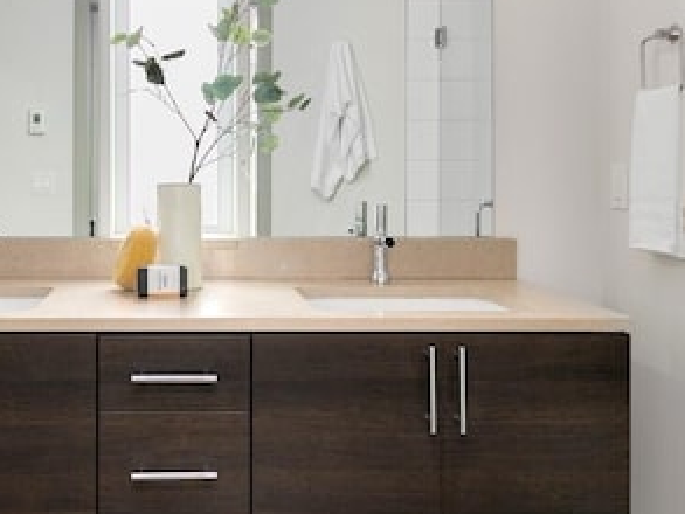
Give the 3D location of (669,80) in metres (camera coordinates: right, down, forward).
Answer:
(0.75, -0.42, 2.17)

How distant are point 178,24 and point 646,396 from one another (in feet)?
5.06

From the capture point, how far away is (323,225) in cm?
241

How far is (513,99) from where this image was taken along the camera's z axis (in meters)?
2.48

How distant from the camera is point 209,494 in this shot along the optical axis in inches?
70.0

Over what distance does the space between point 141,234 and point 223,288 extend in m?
0.26

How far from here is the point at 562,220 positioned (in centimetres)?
252

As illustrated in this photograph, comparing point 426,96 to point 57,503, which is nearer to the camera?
point 57,503

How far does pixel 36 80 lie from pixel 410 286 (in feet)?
3.83

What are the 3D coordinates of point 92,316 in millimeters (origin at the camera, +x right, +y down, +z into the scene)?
(-510, 124, 1720)

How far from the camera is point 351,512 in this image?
183cm

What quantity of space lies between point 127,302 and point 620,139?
4.46 feet

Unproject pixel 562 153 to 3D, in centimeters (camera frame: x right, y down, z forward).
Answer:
(59, -29, 251)

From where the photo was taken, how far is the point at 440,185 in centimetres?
246

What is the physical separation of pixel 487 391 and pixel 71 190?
1.20 meters

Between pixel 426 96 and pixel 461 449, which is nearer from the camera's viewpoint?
pixel 461 449

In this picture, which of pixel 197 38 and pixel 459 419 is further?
pixel 197 38

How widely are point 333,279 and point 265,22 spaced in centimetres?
73

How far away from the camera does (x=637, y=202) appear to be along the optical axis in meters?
2.18

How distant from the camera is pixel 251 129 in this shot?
7.81 feet

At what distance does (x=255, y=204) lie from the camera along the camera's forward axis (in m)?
2.39
